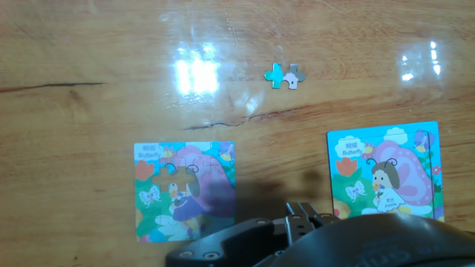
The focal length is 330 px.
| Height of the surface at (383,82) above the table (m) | 0.00 |
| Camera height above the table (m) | 0.41 |
